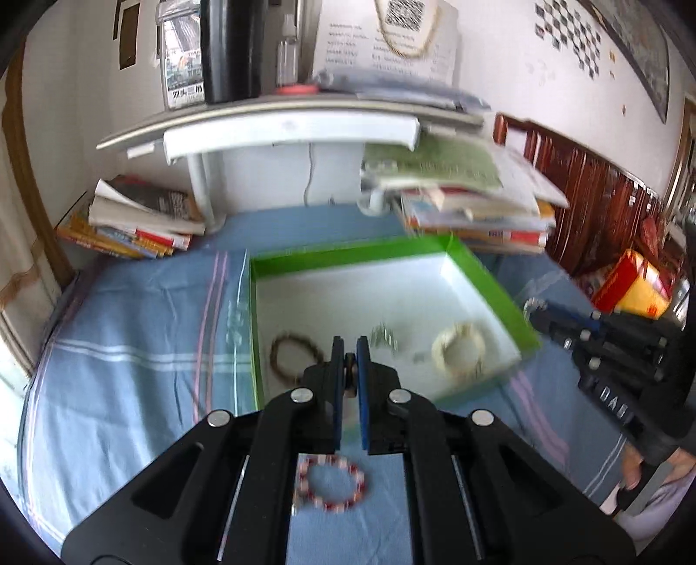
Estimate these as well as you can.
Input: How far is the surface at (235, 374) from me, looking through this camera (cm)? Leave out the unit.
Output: 25.7
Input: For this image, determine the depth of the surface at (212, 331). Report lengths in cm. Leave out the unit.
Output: 29.5
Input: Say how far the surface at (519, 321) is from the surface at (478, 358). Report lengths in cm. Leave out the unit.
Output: 6.3
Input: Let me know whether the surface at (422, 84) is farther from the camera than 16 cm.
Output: Yep.
